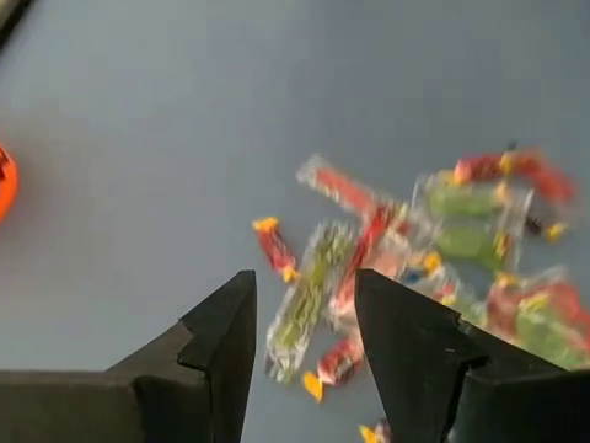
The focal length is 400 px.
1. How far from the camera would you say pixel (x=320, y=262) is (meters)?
About 0.287 m
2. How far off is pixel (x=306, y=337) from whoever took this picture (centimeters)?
About 26.4 cm
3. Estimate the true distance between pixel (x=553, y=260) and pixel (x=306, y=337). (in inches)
About 6.9 in
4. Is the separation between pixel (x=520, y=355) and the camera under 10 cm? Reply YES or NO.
YES
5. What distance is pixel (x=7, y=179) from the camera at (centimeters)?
About 32.7 cm
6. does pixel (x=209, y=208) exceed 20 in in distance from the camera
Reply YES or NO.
NO
